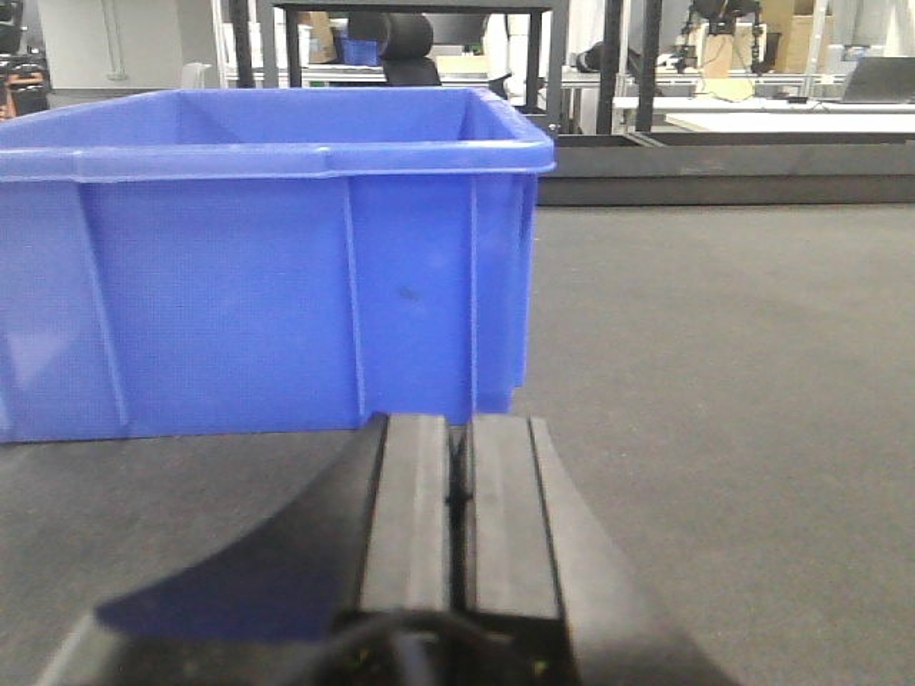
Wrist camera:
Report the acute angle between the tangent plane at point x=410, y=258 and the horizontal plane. 86 deg
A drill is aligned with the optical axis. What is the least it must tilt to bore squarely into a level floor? 67 deg
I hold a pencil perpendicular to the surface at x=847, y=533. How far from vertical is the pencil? 0 deg
